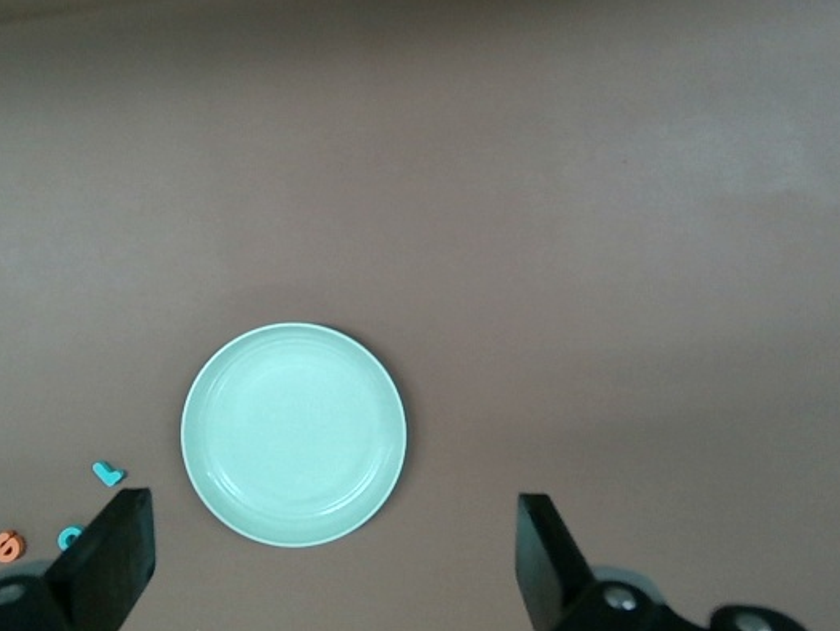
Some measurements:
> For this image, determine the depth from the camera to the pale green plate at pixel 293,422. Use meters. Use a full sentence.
The pale green plate at pixel 293,422 is at a depth of 0.565 m.
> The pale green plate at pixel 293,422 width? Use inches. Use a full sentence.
The width across the pale green plate at pixel 293,422 works out to 7.8 in.
